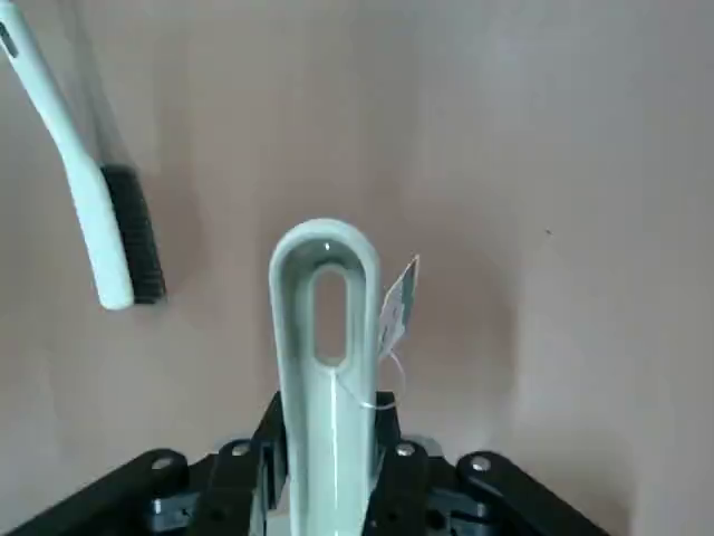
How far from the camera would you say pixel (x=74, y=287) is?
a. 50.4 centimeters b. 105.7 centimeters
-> a
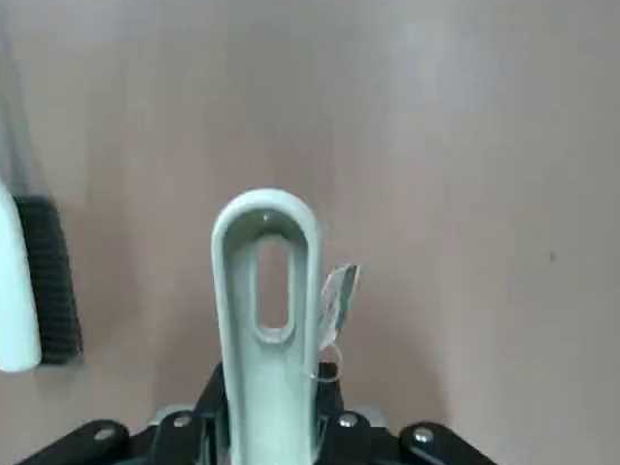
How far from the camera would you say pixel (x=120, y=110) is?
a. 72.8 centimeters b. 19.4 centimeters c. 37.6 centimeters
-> c
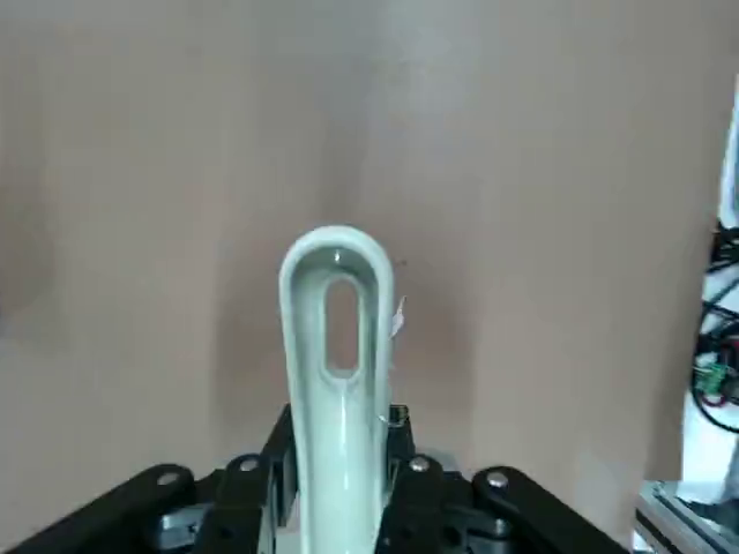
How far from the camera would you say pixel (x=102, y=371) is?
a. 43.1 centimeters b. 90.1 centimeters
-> a
